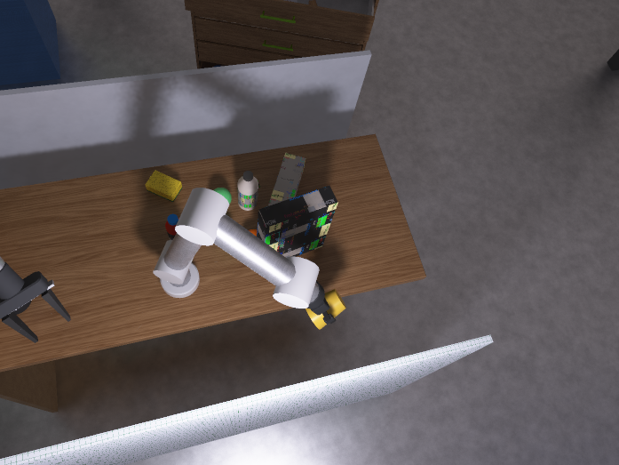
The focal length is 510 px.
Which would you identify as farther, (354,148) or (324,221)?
(354,148)

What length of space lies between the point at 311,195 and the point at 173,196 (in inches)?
19.95

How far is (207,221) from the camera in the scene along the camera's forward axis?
1046 mm

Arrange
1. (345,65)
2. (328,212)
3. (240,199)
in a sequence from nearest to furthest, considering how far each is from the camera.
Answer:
(328,212), (240,199), (345,65)

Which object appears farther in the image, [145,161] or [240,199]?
[145,161]

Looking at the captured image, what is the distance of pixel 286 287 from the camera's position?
45.04 inches

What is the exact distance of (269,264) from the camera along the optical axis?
112.6 cm

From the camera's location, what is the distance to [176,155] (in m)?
2.043

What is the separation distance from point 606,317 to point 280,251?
6.258 ft

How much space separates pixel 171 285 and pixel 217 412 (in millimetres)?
447

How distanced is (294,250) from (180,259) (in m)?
0.398

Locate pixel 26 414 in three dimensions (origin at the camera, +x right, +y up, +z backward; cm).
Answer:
(-112.9, -72.5, -207.6)

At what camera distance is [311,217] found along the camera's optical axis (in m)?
1.384

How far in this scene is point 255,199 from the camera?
1626mm

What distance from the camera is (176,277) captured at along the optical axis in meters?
1.374

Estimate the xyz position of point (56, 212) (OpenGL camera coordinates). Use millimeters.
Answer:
(-778, 60, -1592)

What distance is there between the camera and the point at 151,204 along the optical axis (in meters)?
1.641
